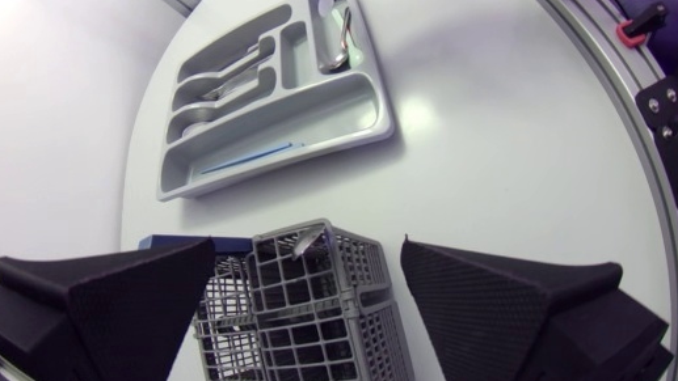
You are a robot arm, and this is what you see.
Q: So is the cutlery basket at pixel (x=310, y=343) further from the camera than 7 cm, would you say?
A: Yes.
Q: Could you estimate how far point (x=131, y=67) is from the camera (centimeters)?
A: 69.3 cm.
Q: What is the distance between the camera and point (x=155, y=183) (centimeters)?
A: 51.0 cm.
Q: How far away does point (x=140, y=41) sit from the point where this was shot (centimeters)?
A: 74.5 cm.
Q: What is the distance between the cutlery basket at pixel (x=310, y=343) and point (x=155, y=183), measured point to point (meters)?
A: 0.494 m.
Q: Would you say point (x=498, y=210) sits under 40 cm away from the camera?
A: Yes.
